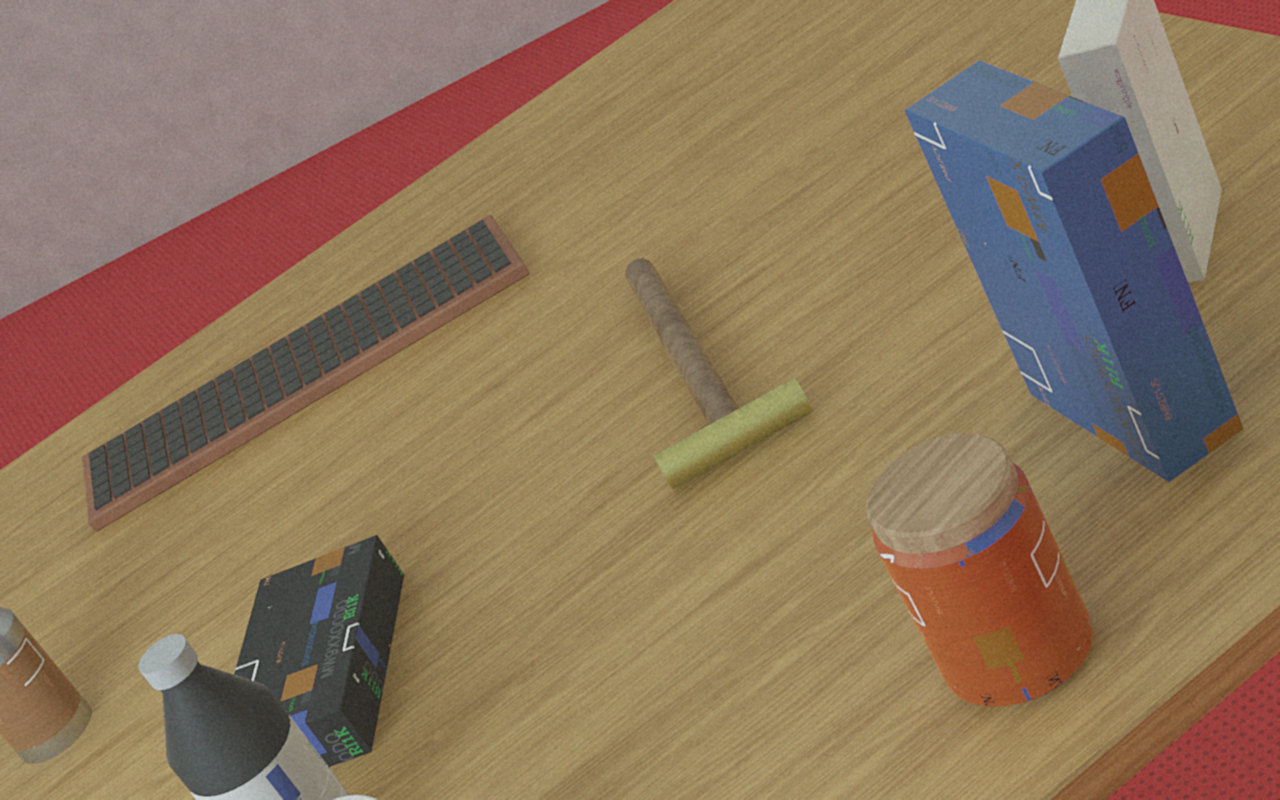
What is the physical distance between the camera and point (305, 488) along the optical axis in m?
1.64

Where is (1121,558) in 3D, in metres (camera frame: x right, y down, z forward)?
(0.270, 0.089, 1.140)

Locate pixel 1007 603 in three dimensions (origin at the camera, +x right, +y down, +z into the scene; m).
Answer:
(0.188, 0.104, 1.043)

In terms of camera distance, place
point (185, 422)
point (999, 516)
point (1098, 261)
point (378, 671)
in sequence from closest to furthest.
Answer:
point (999, 516) → point (1098, 261) → point (378, 671) → point (185, 422)

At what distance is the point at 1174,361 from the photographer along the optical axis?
114.2cm

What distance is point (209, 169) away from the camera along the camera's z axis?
4.91m

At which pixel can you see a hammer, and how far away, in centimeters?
[707,389], 143.2 centimeters

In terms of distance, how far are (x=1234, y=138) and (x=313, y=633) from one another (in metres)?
0.73

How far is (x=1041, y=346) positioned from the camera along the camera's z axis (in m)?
1.23

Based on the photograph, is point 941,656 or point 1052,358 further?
point 1052,358

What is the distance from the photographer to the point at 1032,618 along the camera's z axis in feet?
3.45

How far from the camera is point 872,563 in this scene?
4.058 ft

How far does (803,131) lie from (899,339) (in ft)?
1.24

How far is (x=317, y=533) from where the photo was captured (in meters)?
1.57

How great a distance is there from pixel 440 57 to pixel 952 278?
3556mm

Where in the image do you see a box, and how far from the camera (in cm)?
[1157,111], 127.8 cm

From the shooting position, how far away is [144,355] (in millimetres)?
4416

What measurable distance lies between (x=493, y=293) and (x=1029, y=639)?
0.81m
